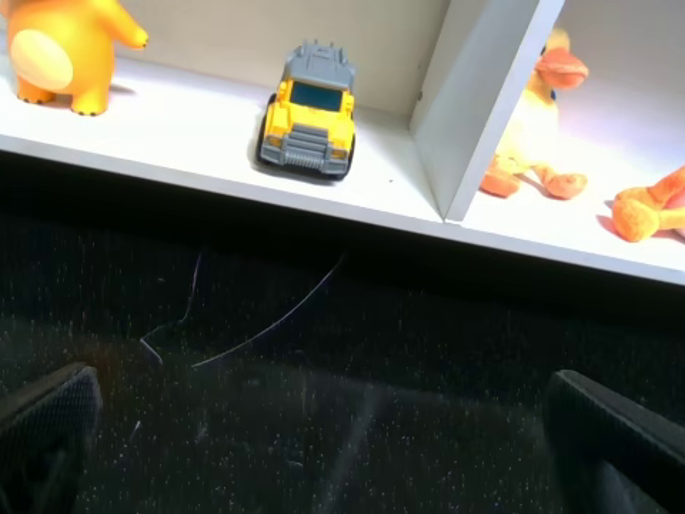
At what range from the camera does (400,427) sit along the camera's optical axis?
0.943 ft

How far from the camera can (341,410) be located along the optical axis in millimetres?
286

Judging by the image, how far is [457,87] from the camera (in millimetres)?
340

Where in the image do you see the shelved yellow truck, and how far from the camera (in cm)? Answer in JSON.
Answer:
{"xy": [308, 120], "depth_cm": 27.9}

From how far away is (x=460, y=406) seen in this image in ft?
1.034

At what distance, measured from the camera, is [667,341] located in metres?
0.442

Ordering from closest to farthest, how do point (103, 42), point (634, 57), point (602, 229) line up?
point (103, 42) → point (602, 229) → point (634, 57)

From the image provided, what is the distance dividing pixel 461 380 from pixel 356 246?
6.35 inches

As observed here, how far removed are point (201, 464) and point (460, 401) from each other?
174mm

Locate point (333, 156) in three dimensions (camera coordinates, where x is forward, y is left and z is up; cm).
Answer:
(28.6, 0.6, 6.2)

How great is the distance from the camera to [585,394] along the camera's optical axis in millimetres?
87

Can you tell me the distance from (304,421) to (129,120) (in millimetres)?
239

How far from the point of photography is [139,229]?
0.377m

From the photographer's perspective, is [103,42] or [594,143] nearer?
[103,42]

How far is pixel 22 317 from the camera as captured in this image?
0.274m

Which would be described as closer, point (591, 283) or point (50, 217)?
point (50, 217)

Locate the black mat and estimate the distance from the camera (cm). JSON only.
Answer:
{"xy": [274, 373], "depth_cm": 29.5}

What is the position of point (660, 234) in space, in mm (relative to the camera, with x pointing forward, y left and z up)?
(360, -229, 16)

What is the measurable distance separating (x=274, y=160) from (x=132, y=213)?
0.593 ft
